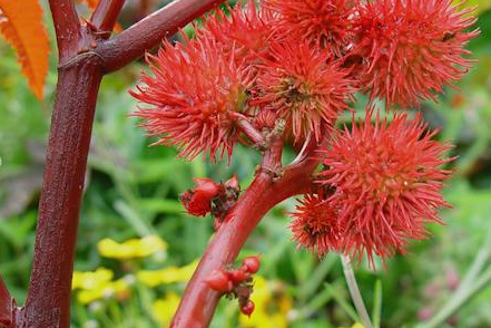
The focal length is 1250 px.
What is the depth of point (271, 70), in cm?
27.5
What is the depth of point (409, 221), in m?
0.27
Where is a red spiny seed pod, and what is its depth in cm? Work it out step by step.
Pixel: (384, 183)
Endpoints: (370, 260), (401, 114)
Apparent size = sqrt((401 - 370)^2 + (260 - 114)^2) = 149 px
Real size ≈ 3.3 cm
Depth = focal length * real size / apparent size = 1250 * 3.3 / 149 = 27.7 cm
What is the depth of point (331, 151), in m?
0.27
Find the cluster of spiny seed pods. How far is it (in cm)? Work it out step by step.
Pixel: (320, 94)
Endpoints: (149, 57), (447, 147)
Apparent size = sqrt((447 - 149)^2 + (147 - 57)^2) = 311 px
Real size ≈ 6.9 cm
Depth = focal length * real size / apparent size = 1250 * 6.9 / 311 = 27.7 cm
